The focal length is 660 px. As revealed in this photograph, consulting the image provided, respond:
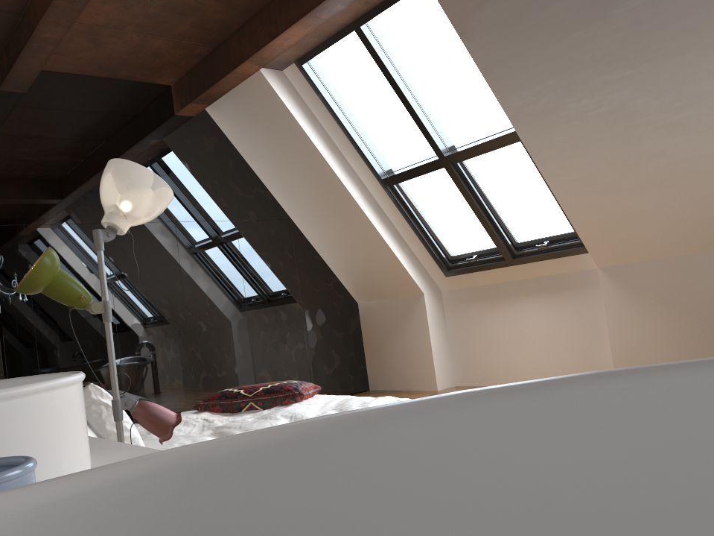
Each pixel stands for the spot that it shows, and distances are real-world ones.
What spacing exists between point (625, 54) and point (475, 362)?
3517mm

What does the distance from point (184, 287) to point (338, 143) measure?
79.3 inches

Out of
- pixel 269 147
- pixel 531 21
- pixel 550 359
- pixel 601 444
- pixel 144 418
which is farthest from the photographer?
pixel 269 147

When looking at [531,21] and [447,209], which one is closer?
[531,21]

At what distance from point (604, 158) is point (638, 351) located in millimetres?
1543

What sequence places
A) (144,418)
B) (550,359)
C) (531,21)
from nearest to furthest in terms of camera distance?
(144,418) → (531,21) → (550,359)

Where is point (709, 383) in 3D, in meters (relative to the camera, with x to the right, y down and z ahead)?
(0.11, 0.04, 0.21)

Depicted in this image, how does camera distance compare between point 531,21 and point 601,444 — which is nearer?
point 601,444

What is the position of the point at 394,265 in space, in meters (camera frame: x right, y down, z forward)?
(0.38, -0.02, 6.75)

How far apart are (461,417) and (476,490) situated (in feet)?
0.08

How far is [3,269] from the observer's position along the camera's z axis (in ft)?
17.7

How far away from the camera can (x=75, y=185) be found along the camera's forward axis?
5835 millimetres

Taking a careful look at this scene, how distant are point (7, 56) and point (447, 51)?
3457mm

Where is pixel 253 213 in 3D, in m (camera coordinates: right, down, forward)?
(-1.08, -0.57, 6.92)

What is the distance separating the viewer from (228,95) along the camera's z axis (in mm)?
6372

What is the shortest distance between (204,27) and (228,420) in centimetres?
324

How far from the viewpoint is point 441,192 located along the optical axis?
19.9ft

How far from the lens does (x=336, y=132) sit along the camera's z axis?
621cm

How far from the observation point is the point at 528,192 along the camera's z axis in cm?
552

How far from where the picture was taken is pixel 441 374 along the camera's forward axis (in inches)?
267

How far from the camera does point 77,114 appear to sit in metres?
5.93

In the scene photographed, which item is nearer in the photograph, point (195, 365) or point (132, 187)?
point (132, 187)

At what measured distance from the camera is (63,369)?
5570 mm
